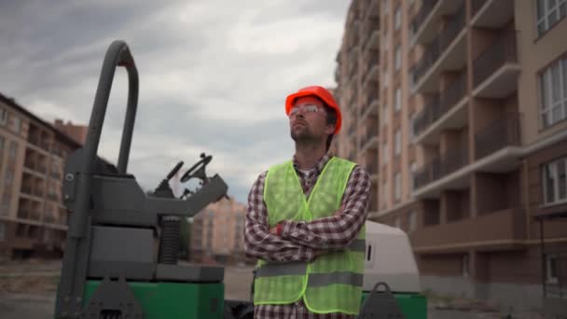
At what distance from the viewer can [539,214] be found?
46.9 ft

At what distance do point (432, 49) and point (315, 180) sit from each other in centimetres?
2786

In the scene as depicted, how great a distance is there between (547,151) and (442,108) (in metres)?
9.82

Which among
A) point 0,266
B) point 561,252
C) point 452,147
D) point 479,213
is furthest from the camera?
point 0,266

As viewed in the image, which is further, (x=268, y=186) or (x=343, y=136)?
(x=343, y=136)

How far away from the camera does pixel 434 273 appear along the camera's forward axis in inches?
1084

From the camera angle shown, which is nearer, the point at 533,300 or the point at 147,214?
the point at 147,214

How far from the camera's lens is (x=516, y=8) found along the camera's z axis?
19.6m

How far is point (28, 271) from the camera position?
3173cm

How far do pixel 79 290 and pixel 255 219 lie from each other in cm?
128

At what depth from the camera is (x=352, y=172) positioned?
2.46 meters

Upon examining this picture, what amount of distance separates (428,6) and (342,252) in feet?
97.2

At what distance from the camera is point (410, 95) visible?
33656 millimetres

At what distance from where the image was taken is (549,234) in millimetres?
16344

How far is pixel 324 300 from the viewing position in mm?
2182

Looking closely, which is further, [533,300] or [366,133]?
[366,133]

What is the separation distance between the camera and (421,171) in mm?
29391

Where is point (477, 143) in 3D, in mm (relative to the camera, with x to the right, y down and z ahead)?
(8041, -675, 21984)

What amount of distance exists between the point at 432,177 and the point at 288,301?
26454 millimetres

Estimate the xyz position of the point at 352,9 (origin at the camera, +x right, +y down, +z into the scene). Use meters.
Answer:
(7.14, -15.38, 54.62)

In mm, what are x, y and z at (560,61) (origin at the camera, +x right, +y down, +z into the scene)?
(8595, -3048, 16469)

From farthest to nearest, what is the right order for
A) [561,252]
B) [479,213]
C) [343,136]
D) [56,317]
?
[343,136] → [479,213] → [561,252] → [56,317]

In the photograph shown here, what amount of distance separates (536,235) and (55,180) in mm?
60591
